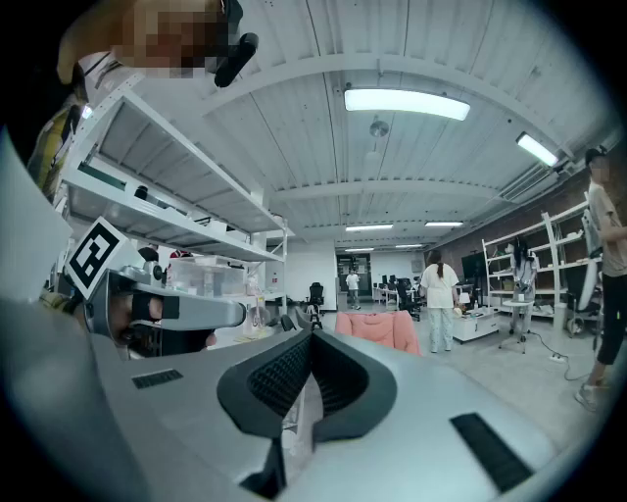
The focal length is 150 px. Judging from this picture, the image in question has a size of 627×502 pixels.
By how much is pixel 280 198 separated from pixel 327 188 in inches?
36.08

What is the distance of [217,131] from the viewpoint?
1.245m

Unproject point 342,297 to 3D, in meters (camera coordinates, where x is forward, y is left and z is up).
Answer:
(5.495, -1.115, -1.623)

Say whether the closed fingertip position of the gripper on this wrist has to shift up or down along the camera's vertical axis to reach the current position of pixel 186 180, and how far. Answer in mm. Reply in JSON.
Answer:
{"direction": "up", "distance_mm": 596}

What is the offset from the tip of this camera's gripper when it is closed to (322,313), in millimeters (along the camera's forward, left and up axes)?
(4967, -347, -2017)

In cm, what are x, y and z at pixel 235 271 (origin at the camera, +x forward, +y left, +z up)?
(106.9, 60.1, -12.3)

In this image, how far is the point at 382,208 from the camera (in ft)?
11.326

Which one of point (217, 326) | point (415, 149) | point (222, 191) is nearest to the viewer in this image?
point (217, 326)

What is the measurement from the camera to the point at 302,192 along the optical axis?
8.650 ft

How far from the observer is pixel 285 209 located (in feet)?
11.046

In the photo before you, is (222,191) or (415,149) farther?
(415,149)

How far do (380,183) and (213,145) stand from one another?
8.592ft

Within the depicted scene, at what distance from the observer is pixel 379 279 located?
5489 millimetres

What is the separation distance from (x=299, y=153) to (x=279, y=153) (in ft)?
0.924

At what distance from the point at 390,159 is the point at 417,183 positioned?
852 millimetres

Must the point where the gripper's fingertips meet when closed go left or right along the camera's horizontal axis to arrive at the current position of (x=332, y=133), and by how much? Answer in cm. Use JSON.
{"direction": "right", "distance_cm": 24.9}

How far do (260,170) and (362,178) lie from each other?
1768 millimetres

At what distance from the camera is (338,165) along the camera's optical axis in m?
2.117

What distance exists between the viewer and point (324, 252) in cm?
546.4

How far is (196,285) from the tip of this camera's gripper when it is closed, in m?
1.048

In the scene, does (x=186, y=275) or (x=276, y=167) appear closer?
(x=186, y=275)

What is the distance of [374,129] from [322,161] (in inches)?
40.75

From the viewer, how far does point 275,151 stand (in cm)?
181.8

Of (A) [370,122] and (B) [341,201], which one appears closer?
(A) [370,122]

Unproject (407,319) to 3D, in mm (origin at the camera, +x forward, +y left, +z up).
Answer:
(1044, -769, -525)

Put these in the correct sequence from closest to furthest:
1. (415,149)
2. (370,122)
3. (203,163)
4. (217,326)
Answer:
(217,326)
(203,163)
(370,122)
(415,149)

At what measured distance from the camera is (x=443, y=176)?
2.049m
